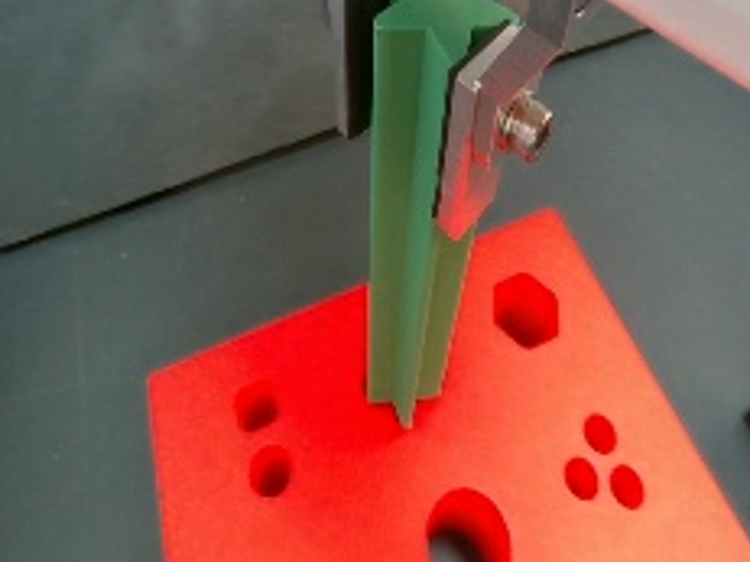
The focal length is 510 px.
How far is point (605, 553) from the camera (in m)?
0.210
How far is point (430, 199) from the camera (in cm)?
14.3
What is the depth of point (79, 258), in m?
0.332
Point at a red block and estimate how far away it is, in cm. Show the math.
Pixel: (602, 531)
Edge pixels: (154, 440), (689, 440)
Apparent span = 689 − 154 = 535 px
Actual span ≈ 24.5 cm
Distance from the camera = focal length × actual span / apparent span = 510 × 24.5 / 535 = 23.4 cm
